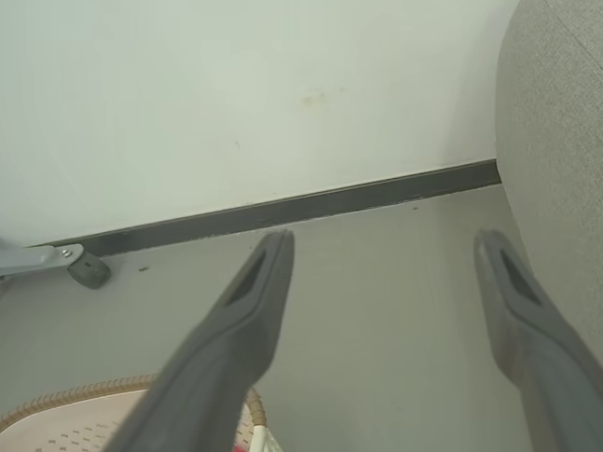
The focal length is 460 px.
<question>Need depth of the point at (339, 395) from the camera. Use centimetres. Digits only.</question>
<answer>51.9</answer>
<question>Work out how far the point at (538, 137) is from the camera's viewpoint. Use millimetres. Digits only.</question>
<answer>328</answer>
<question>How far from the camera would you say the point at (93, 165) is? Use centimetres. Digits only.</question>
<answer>73.0</answer>
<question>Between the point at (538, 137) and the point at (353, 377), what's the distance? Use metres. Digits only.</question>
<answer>0.345</answer>
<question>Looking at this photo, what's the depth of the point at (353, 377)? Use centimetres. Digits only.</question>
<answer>52.8</answer>
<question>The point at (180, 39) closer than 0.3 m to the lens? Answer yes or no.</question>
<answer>No.</answer>
